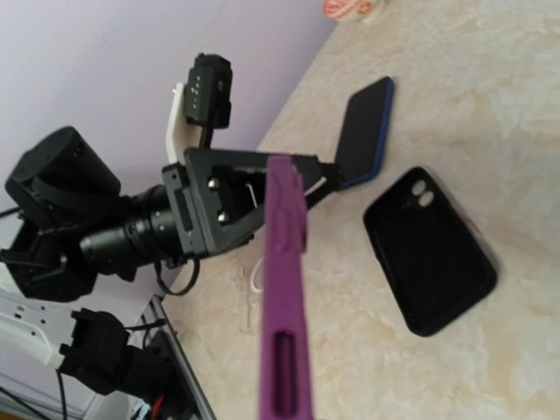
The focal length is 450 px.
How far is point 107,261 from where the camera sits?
0.332m

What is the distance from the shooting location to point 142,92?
0.694 meters

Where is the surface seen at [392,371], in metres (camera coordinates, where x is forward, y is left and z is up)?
(0.317, -0.087, -0.121)

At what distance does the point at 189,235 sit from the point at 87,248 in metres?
0.106

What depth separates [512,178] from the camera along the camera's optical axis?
31.8cm

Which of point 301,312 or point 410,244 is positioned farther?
point 410,244

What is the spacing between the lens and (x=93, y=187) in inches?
11.89

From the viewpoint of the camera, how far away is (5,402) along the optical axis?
671mm

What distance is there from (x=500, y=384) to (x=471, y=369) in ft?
0.078

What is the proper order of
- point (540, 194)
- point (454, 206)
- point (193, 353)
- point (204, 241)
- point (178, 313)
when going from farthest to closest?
point (178, 313) → point (193, 353) → point (454, 206) → point (540, 194) → point (204, 241)

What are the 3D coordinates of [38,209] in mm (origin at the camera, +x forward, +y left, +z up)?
(300, 172, 1)

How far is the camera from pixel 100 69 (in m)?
0.656

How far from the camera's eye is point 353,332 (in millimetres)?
369

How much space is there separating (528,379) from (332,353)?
0.174m

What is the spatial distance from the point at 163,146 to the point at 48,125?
0.620 ft

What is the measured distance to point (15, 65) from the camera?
0.599m

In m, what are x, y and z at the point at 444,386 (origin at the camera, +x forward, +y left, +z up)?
(0.277, -0.114, -0.118)

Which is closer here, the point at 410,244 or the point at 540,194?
the point at 540,194

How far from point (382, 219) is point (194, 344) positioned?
0.314 metres

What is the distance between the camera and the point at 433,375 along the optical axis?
0.289m

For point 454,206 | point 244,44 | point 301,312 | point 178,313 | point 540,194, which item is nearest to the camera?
point 301,312

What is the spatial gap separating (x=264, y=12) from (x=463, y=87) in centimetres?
45.0

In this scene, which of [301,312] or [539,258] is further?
[539,258]
